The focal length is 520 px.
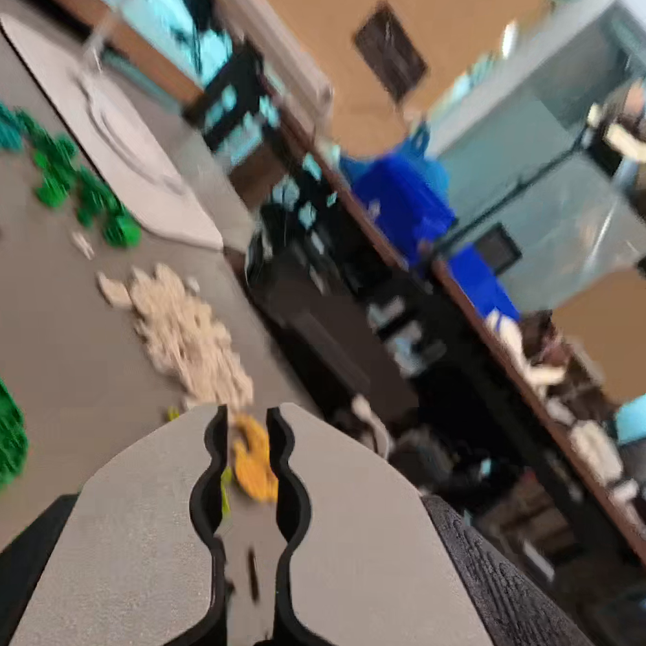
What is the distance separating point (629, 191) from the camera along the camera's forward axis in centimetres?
378.8

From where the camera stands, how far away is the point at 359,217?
6.106 ft

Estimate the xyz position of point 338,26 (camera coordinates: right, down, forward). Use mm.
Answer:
(4, -231, 503)

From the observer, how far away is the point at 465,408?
1.82 m

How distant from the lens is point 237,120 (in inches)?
98.80

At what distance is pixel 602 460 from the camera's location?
1.71 meters

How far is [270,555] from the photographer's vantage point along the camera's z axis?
287 millimetres

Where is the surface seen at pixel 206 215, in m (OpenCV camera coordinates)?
(-0.132, -0.107, 0.595)

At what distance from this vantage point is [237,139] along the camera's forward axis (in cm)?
328.2

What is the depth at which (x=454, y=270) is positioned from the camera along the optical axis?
6.756 feet

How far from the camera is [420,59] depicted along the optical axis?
529mm
